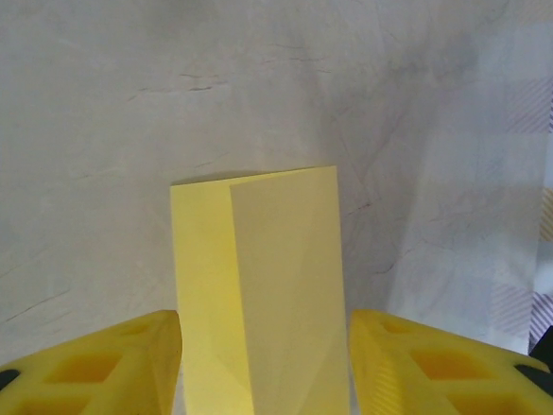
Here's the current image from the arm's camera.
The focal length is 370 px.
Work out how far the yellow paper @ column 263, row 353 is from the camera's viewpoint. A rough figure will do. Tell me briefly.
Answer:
12 cm, roughly.
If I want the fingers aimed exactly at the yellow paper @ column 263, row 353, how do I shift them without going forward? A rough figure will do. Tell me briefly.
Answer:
0 cm left and 3 cm down, then it's aligned.
